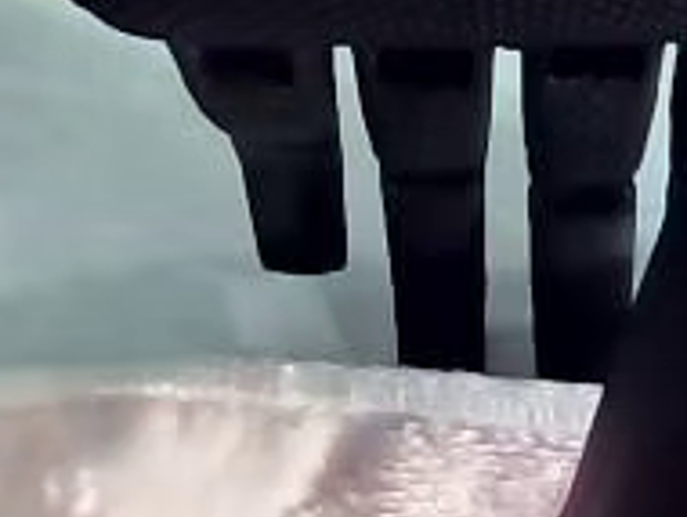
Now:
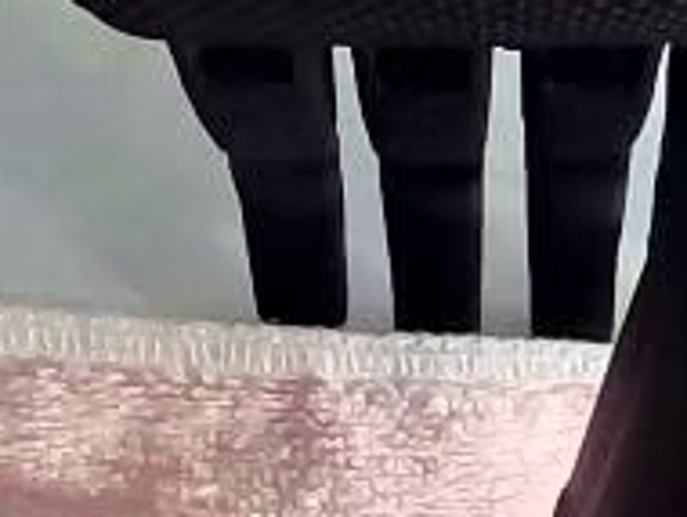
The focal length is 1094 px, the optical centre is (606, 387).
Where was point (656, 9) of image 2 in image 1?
on the gripper
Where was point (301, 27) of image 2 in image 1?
on the gripper
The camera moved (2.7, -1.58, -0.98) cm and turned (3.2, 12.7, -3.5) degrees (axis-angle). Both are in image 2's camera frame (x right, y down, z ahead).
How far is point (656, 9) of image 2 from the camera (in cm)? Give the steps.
In image 1: it moves with the camera, so can't triangulate
Depth ≈ 6.4 cm
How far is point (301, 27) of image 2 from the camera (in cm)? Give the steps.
In image 1: it moves with the camera, so can't triangulate
Depth ≈ 7.4 cm
